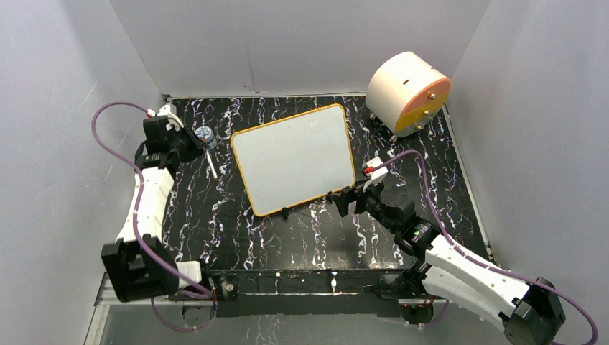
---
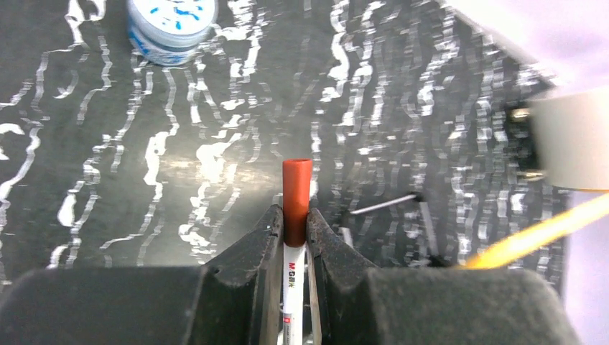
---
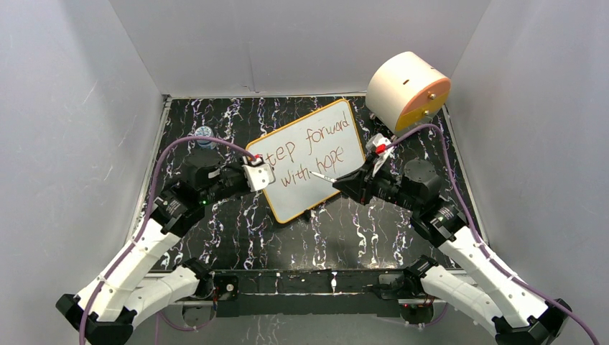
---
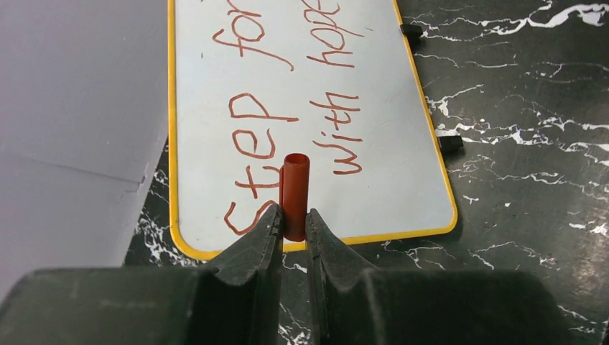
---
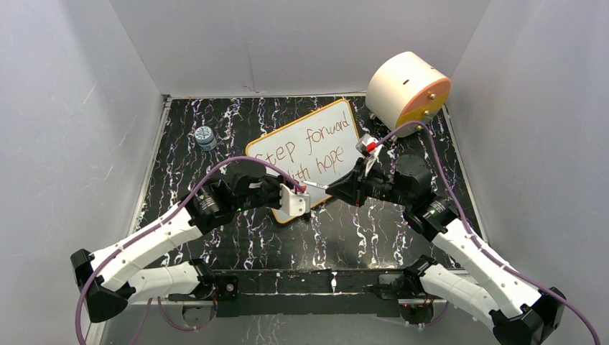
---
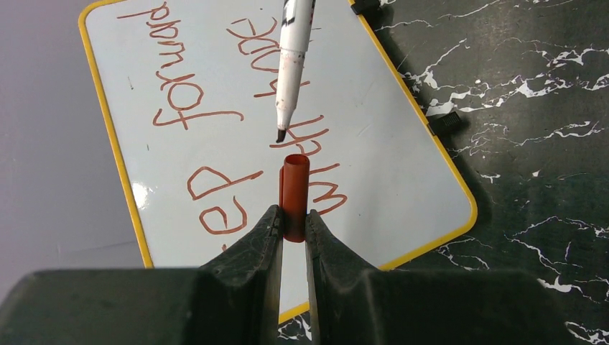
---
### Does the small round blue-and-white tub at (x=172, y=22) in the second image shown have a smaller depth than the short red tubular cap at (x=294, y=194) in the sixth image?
no

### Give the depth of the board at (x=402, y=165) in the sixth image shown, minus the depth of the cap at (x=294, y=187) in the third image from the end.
0.153 m

